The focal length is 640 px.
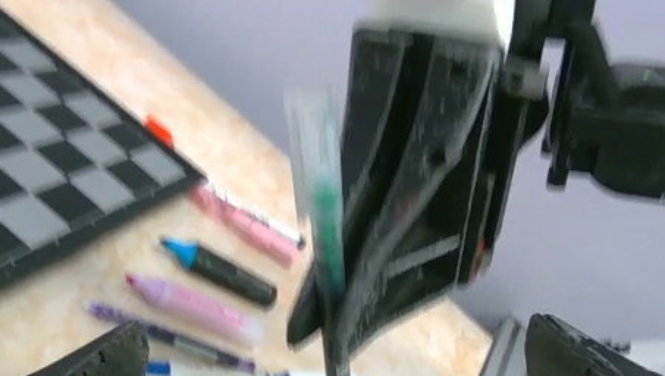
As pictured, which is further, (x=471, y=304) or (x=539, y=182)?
(x=471, y=304)

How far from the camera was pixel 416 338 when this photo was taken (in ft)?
1.923

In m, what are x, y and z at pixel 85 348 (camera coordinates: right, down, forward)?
(-0.047, 0.031, 0.119)

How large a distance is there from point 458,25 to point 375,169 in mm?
64

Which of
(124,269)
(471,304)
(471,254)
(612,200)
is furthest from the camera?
(471,304)

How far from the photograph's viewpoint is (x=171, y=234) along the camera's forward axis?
50.1 centimetres

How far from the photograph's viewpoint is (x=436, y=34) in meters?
0.250

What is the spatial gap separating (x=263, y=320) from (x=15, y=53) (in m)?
0.301

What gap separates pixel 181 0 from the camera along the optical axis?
2.685 feet

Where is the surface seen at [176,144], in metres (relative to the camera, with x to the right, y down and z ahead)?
(-0.148, -0.040, 0.612)

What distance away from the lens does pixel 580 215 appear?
684mm

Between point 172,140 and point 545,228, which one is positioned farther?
point 545,228

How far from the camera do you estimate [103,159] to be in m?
0.492

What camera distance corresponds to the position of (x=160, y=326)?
1.338 feet

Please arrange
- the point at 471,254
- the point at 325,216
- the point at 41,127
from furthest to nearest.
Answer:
the point at 41,127
the point at 471,254
the point at 325,216

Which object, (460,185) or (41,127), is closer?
(460,185)

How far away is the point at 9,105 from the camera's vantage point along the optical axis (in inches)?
18.77

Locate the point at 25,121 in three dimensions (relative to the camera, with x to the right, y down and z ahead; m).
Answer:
(-0.226, -0.048, 0.474)

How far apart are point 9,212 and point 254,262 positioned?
0.202 m

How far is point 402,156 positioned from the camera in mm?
236

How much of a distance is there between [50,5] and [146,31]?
0.555 feet

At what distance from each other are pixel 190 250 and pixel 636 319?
0.497 metres

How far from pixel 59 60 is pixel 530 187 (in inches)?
19.20
